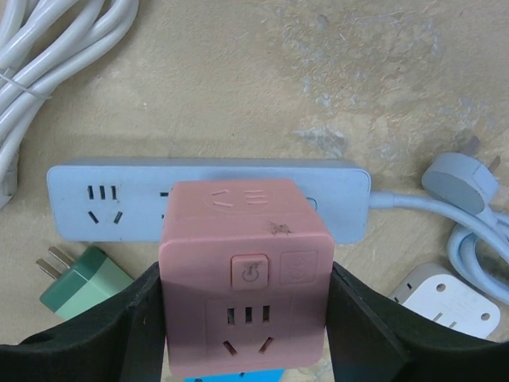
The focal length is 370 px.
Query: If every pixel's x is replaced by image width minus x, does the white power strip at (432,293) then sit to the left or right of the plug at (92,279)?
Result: left
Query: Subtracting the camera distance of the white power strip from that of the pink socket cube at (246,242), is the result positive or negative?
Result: negative
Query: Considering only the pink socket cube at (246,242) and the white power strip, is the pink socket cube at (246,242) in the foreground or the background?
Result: the foreground
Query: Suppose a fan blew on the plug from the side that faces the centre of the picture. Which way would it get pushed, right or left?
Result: left
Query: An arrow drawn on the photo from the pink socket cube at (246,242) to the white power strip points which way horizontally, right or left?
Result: right
